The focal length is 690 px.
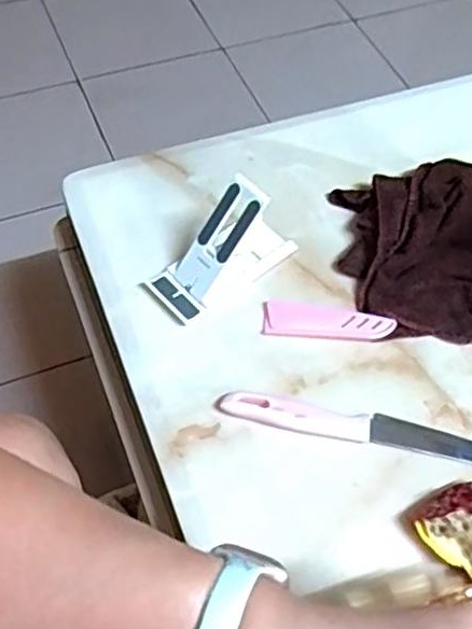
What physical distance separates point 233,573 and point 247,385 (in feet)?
0.721

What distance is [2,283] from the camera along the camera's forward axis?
105.3 cm

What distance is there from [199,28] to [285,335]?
3.672 ft

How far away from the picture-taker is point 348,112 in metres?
0.666

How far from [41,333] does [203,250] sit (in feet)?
1.816

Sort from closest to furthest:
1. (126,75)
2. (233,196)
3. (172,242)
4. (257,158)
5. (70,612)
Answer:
(70,612) < (233,196) < (172,242) < (257,158) < (126,75)

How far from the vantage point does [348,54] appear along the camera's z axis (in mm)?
1532

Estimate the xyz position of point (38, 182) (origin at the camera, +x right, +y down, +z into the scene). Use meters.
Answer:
(-0.418, -0.279, 1.448)

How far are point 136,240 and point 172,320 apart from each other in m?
0.083

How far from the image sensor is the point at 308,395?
496mm

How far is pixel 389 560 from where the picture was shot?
43.2 cm

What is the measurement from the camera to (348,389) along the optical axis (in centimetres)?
49.9

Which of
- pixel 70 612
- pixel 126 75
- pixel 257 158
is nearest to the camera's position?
pixel 70 612

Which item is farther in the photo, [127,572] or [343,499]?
[343,499]

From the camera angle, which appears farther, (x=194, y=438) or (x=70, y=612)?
(x=194, y=438)

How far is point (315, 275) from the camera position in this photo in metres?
0.551

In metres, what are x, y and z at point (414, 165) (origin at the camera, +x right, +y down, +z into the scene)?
(0.156, -0.131, 0.609)

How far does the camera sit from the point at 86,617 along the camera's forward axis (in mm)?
277

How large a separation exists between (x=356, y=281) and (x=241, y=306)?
3.69 inches

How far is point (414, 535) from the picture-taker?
440mm

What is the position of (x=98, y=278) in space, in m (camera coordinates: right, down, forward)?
(-0.109, -0.029, 0.547)
